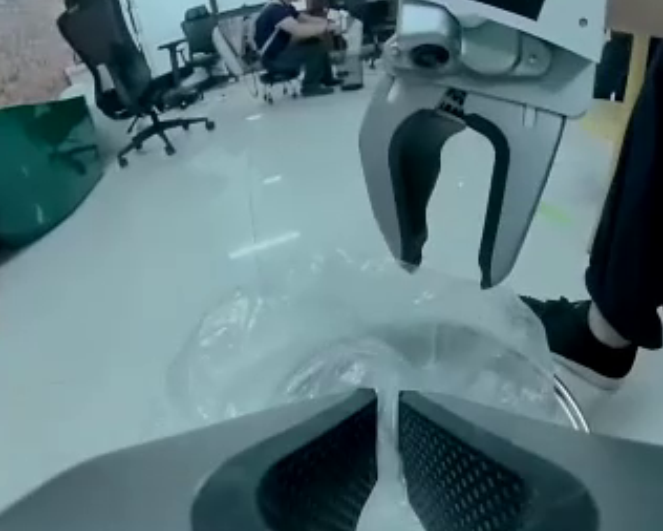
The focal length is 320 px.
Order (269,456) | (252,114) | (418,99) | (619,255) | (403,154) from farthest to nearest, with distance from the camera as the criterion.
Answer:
1. (252,114)
2. (619,255)
3. (403,154)
4. (418,99)
5. (269,456)

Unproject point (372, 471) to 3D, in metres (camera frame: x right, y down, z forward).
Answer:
(0.012, 0.072, 0.100)

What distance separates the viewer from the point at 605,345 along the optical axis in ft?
1.241

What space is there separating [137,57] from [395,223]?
2112 mm

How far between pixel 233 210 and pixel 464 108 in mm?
1084

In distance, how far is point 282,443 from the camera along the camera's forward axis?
7.4 cm

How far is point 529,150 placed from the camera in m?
0.121

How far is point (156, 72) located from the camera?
1.677 meters

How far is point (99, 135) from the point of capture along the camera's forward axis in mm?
1930

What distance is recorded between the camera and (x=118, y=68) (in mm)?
1464

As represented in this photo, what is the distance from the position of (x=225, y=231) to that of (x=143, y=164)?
1248 mm

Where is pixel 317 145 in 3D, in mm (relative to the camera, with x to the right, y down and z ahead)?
(-75, -577, 1476)

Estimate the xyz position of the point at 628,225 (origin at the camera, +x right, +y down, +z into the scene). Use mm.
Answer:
(337, -41, 267)

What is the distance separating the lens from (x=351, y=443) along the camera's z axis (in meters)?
0.090

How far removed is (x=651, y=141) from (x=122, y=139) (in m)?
2.669

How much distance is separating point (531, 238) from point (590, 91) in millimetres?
754

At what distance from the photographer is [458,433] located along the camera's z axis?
0.075 metres

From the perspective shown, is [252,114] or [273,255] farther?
[252,114]

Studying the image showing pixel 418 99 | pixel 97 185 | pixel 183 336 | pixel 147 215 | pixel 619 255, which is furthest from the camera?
pixel 97 185

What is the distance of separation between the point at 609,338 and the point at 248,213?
1.056 metres

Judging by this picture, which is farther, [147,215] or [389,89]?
[147,215]

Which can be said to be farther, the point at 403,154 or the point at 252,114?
the point at 252,114

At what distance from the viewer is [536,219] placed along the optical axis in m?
0.776
